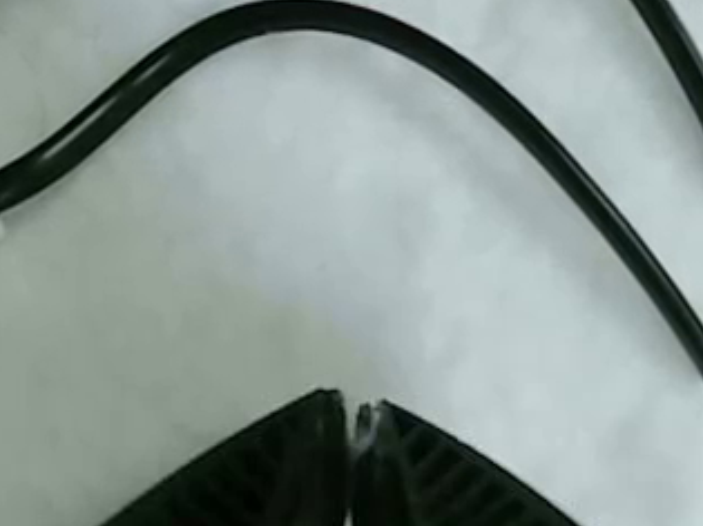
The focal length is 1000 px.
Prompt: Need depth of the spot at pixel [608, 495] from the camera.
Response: 133mm

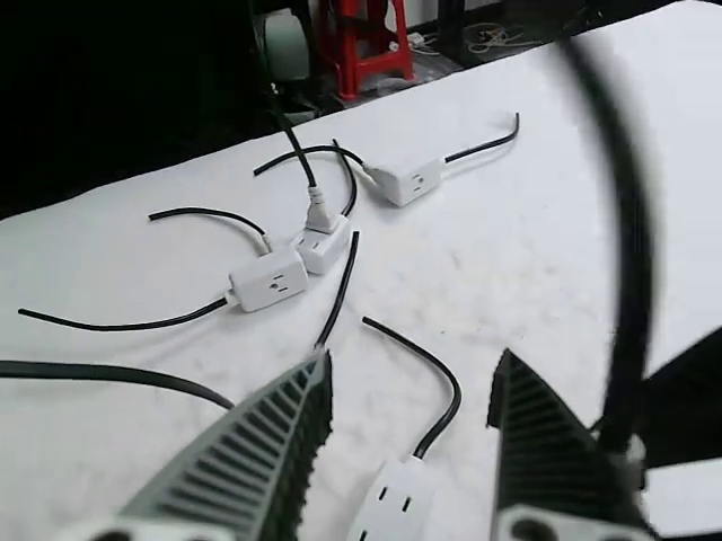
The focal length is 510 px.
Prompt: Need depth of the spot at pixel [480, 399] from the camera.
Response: 288mm

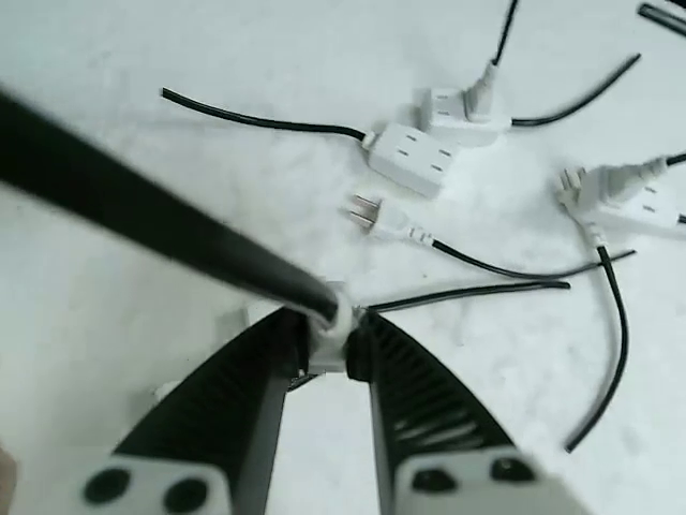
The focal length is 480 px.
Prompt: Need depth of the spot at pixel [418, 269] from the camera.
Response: 280mm

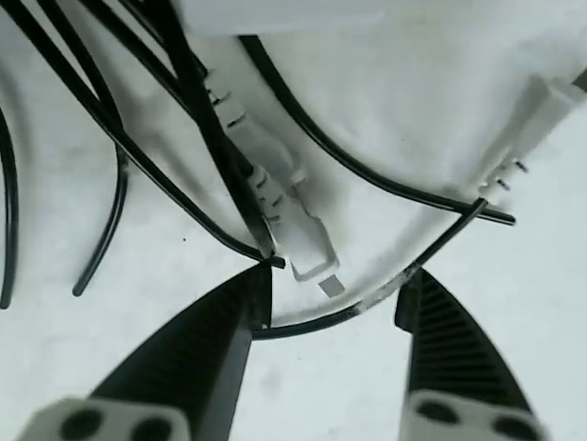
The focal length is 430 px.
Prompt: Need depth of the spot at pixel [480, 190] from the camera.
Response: 141mm

